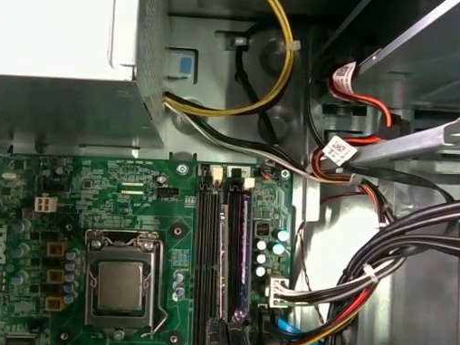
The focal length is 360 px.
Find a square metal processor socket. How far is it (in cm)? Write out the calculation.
Pixel: (119, 278)
Endpoints: (120, 262), (120, 311)
Apparent size = 311 - 262 = 49 px
Real size ≈ 3.3 cm
Distance from the camera = focal length × real size / apparent size = 360 × 3.3 / 49 = 24.2 cm
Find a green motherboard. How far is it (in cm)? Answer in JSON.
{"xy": [33, 226], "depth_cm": 24.6}
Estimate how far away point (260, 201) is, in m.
0.25
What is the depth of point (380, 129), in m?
0.18
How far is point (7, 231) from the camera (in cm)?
24.6
